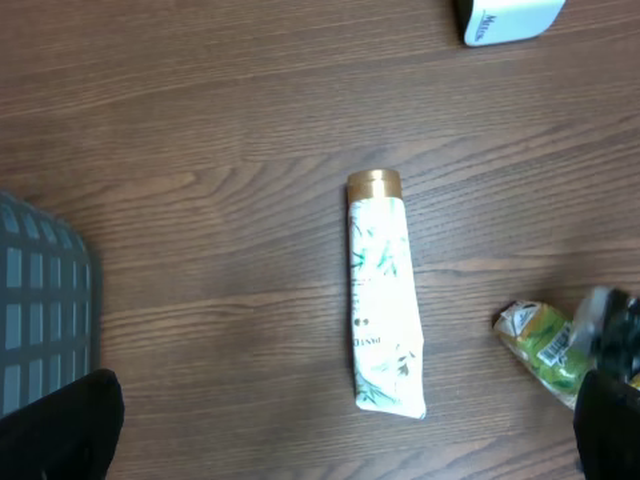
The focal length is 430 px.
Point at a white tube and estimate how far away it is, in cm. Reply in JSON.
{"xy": [384, 307], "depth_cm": 35.6}
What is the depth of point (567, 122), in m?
0.426
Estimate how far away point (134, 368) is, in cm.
38.7
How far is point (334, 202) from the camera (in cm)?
41.0
